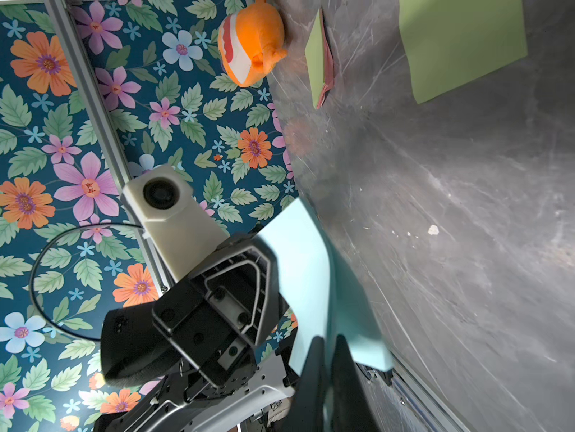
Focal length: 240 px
1. Would the hand remain short of the orange plush fish at (250, 30) following a 800 millimetres forward move along its axis?
nope
2. would 200 millimetres of forward travel leave the gripper short of the green page at (463, 38)
nope
3. Do we move right or left to line up with the orange plush fish at (250, 30)? Tell me briefly.
That's left.
4. Relative to my gripper, is the green page at (463, 38) on the left or the right? Tell me briefly.
Right.
5. Which way, up or down in the wrist camera picture, should the jaws move so they point straight at the green page at (463, 38)? Tell me briefly.
Should be up.
